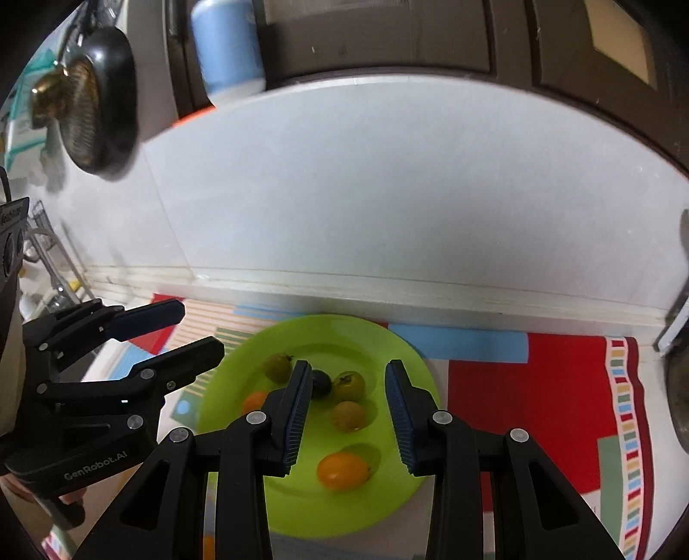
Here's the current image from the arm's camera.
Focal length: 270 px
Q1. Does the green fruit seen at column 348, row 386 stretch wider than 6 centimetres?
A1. No.

